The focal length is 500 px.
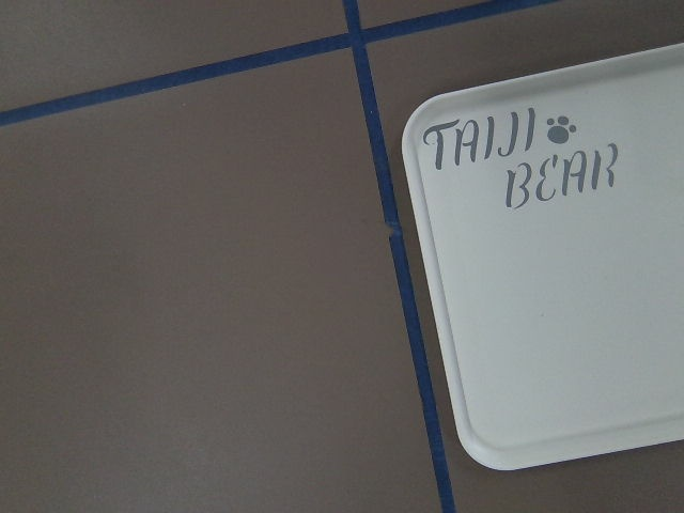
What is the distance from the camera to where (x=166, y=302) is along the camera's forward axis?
36.9cm

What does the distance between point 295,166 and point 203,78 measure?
0.299 feet

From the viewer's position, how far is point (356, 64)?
1.150 feet

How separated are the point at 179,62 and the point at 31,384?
267 mm

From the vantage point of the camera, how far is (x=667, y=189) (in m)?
0.344

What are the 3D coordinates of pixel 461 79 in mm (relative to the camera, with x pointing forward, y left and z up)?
(347, -83, 126)

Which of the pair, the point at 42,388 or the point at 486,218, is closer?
the point at 486,218

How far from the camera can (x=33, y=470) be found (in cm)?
38.3

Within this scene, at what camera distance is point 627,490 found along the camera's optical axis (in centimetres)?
36.0

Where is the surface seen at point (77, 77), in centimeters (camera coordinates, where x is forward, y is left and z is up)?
(36.1, 19.3, 13.3)

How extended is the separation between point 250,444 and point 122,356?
0.383 feet

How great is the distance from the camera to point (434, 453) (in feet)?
1.199

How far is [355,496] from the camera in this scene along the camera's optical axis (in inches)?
14.59

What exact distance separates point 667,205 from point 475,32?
0.590 ft

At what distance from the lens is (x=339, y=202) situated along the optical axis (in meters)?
0.357

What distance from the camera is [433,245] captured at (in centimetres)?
35.3

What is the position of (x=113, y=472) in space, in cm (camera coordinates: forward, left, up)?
(38.0, 17.5, -16.4)

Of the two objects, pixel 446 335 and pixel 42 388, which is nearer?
pixel 446 335

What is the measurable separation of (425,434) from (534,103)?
9.78 inches

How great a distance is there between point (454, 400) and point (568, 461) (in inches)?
3.74
